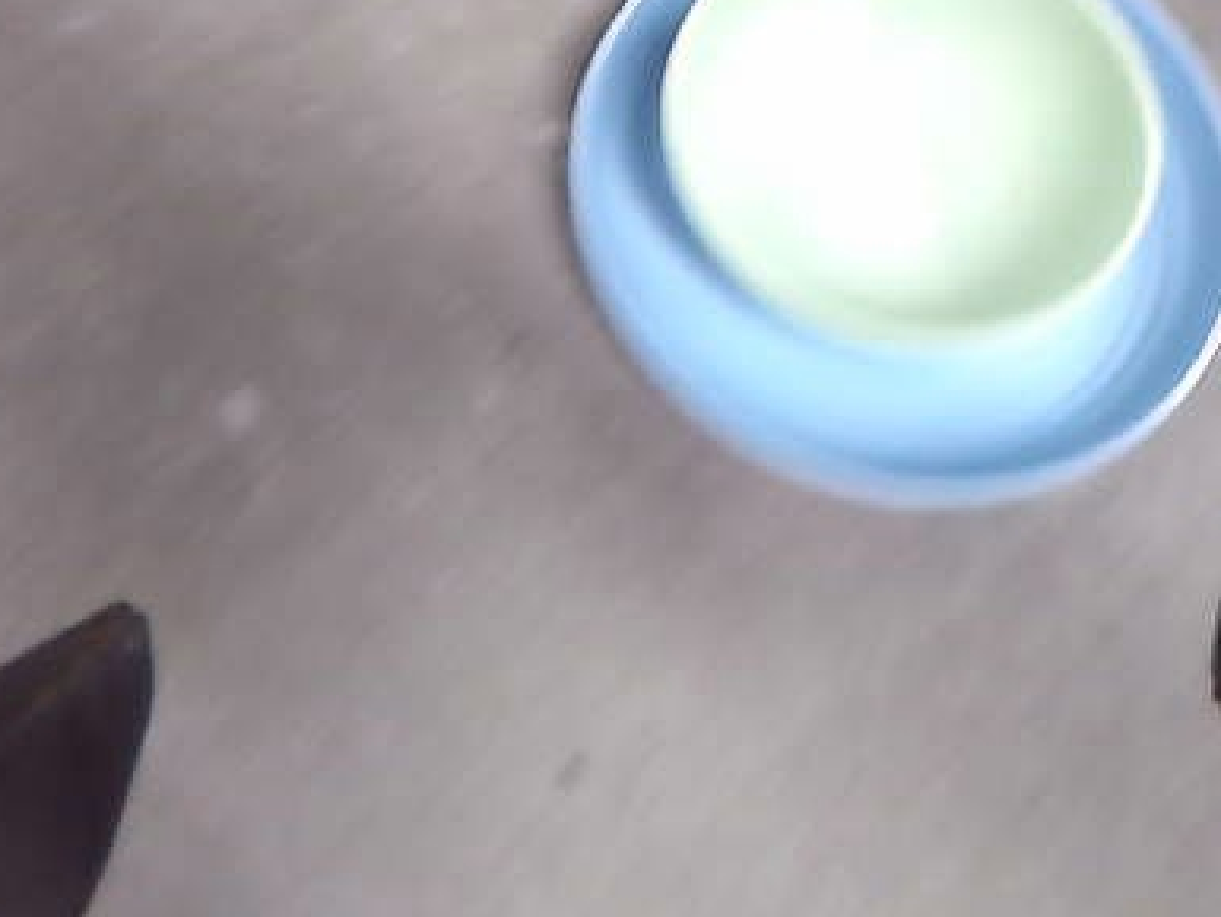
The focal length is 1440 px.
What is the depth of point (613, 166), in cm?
42.9
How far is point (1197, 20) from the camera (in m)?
0.48
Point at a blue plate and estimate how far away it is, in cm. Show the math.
Location: (867, 423)
Edge pixels: (601, 42), (1214, 348)
Size in the image = √((1214 − 601)² + (348 − 42)²) = 685 px
Real size ≈ 20.2 cm
Depth = focal length × real size / size in the image = 1440 × 20.2 / 685 = 42.5 cm
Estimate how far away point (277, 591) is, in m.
0.39
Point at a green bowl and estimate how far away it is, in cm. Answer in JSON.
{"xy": [908, 115], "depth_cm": 45.8}
